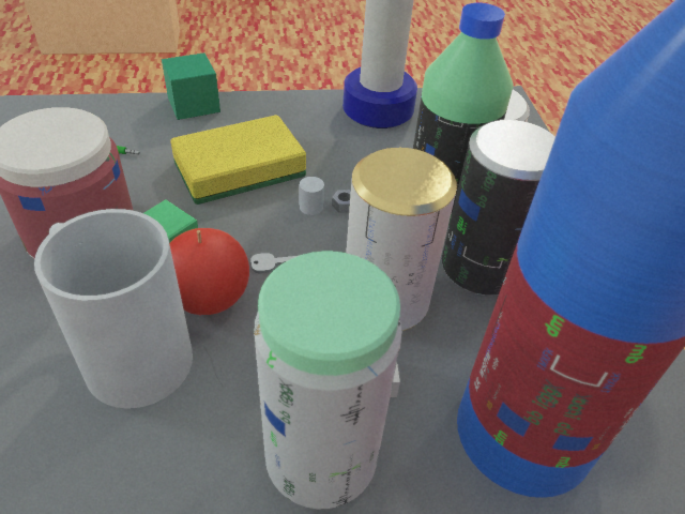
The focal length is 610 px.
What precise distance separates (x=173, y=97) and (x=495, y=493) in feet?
1.516

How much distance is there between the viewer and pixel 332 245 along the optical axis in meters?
0.508

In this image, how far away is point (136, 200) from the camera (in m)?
0.535

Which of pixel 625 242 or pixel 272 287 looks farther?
pixel 272 287

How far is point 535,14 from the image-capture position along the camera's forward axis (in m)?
2.517

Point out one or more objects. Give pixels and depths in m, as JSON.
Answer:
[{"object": "nut", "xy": [341, 200], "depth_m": 0.547}, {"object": "cube", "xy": [191, 86], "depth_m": 0.604}, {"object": "jar", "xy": [58, 170], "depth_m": 0.411}, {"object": "sponge", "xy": [238, 159], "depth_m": 0.539}]

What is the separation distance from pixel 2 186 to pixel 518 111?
45.7cm

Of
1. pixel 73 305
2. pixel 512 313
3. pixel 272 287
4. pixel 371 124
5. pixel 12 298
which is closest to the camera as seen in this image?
pixel 272 287

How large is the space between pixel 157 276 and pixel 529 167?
239mm

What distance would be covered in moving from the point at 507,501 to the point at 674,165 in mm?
240

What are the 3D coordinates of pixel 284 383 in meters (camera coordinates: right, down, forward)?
(-0.025, 0.055, 0.266)

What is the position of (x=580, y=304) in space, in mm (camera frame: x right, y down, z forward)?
(99, 20, 253)

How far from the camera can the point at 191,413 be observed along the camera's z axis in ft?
1.291

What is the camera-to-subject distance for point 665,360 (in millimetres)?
271

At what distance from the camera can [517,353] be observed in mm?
299

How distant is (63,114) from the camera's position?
0.455 m

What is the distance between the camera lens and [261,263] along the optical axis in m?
0.485

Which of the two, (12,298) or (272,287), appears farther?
(12,298)
